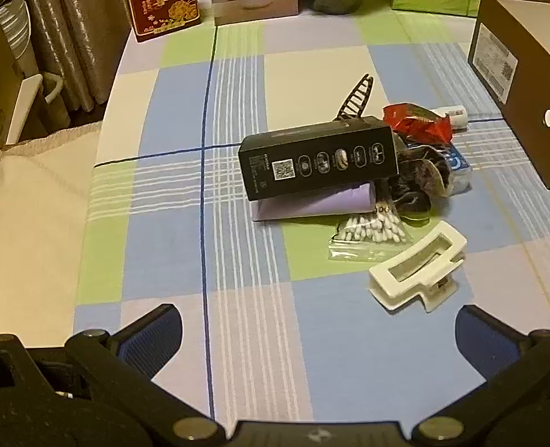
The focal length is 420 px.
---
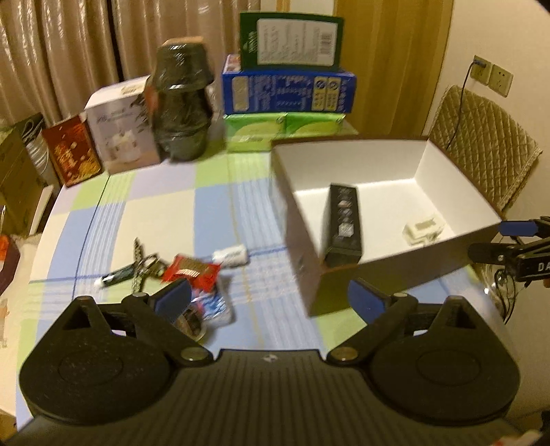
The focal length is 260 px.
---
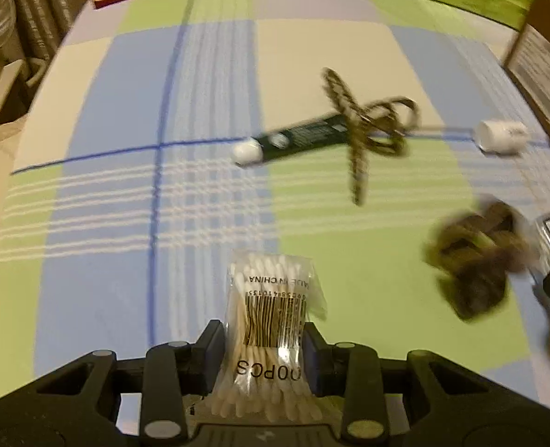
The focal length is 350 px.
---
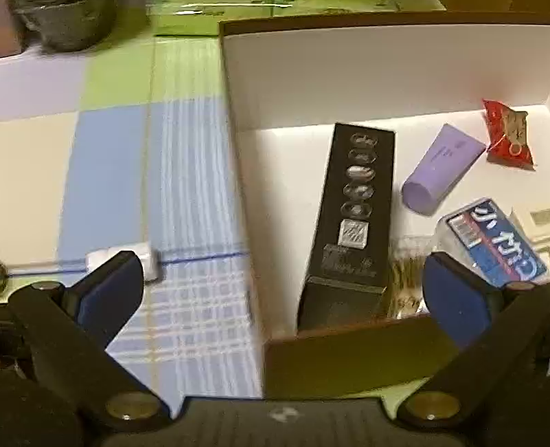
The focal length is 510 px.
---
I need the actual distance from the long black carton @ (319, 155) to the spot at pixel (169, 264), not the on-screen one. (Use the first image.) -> 16.0cm
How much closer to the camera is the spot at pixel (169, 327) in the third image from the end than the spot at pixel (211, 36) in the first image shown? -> 50.1cm
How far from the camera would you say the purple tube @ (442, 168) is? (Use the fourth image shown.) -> 39.3cm
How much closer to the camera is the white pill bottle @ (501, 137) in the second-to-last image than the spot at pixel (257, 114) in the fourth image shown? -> 20.1cm
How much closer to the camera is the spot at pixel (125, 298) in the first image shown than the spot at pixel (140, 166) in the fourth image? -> 7.6cm
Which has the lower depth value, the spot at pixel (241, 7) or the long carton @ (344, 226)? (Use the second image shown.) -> the long carton @ (344, 226)
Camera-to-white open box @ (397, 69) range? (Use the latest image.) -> 40.7cm
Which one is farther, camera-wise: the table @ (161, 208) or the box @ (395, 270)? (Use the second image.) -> the table
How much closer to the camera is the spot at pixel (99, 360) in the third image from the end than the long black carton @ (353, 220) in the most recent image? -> 25.0cm
